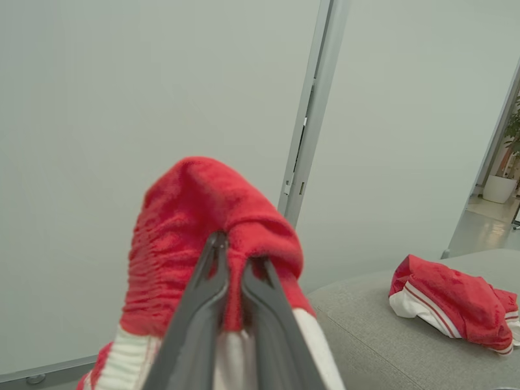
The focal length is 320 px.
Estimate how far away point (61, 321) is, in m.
0.638
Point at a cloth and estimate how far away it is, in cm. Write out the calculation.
Location: (444, 296)
Edges: (448, 337), (469, 275)
Apparent span = sqrt((469 - 448)**2 + (337 - 275)**2) = 65 px
Physical span ~ 9.8 cm
Depth = focal length * physical span / apparent span = 320 * 9.8 / 65 = 48.2 cm
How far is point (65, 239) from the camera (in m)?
0.586
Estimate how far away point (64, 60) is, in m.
0.483
